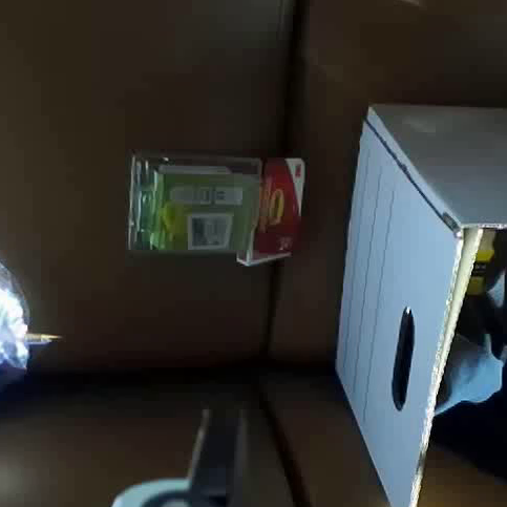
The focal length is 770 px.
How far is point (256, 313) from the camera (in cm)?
87.6
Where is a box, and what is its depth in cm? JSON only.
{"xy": [470, 171], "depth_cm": 62.4}
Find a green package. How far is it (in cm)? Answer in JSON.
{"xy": [195, 192], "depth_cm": 72.2}
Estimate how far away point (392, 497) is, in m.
0.742
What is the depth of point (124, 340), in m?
0.822
